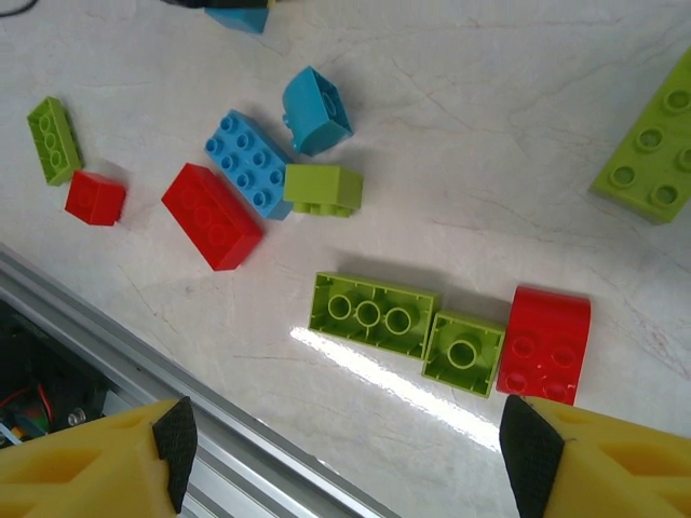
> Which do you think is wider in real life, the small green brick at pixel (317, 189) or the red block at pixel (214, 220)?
the red block
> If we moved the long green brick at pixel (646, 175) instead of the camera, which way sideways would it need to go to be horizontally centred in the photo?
left
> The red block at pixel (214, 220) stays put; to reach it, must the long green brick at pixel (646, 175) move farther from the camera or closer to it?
farther
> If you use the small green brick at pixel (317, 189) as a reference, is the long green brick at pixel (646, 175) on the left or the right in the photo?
right
